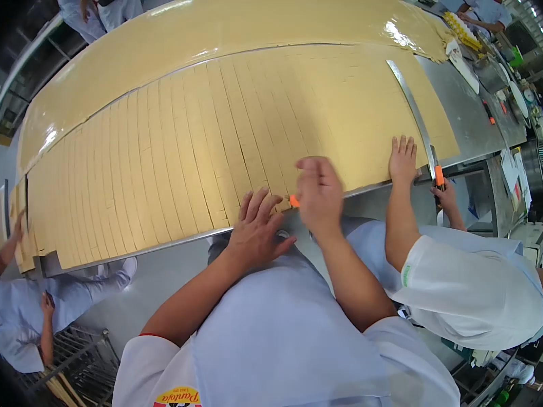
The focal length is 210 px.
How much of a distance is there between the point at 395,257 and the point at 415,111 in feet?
1.735

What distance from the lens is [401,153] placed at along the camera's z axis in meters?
0.497

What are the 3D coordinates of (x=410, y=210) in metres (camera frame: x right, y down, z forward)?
(0.289, 0.014, 0.370)

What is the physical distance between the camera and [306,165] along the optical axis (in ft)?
1.046

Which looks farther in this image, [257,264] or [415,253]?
[257,264]

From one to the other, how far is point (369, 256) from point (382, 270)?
0.056 metres

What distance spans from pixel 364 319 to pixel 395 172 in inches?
14.40

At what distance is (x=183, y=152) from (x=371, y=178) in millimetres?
489

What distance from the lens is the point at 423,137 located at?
52.4 centimetres

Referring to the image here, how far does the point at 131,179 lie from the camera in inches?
18.66

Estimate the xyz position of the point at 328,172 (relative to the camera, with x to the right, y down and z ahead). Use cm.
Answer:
(8.8, -4.8, 31.7)

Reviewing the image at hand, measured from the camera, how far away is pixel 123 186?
0.472 meters

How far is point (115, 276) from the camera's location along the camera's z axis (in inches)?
44.93

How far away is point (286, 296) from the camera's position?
338 mm

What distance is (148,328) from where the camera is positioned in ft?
0.944

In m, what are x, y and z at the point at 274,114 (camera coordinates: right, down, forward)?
(0.006, -0.227, 0.504)

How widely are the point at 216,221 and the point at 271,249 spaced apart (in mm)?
148

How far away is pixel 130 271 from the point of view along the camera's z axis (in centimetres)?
136.5

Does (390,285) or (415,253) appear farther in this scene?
(390,285)

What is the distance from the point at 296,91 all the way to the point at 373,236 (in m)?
0.461
